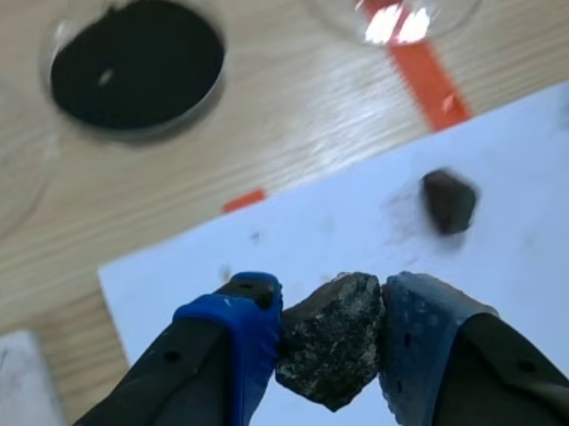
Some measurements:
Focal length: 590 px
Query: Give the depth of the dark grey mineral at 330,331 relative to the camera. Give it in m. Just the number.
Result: 0.125
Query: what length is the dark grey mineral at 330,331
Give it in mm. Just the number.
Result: 29
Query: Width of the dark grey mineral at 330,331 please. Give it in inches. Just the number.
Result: 0.8
